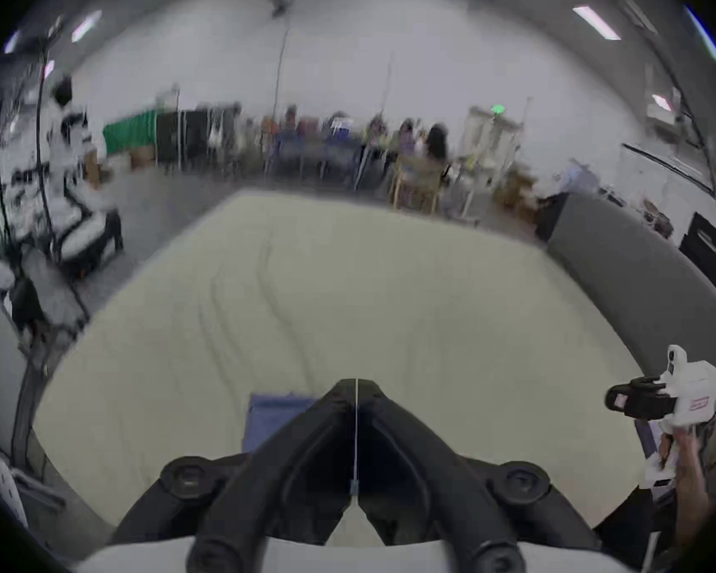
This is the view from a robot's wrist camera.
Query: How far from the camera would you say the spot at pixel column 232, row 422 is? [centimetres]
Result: 33.2 centimetres.
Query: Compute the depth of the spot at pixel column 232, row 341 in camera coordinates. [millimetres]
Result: 464 millimetres.
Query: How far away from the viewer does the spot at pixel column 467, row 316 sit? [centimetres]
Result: 65.1 centimetres.
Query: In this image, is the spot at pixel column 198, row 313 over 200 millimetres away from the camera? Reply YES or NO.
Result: YES.
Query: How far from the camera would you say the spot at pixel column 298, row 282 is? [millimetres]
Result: 658 millimetres.
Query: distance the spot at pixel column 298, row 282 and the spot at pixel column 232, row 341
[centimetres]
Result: 25.6 centimetres.
